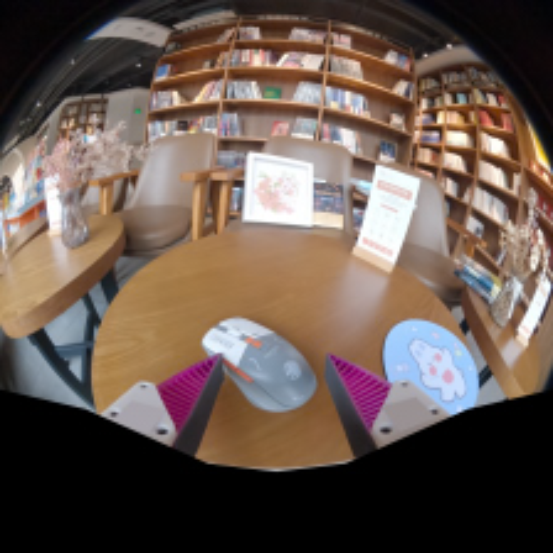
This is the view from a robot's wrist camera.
How far is point x=225, y=280 from where the picture was taken?
About 33.8 cm.
Straight-line distance, point x=235, y=240 to point x=403, y=178?
Somewhere around 38.6 cm.
Is point x=438, y=369 out past 10 cm from the camera? Answer yes or no.
yes
Please tell me the depth of point x=183, y=391 as seen from the camera.
That's 9.7 cm.
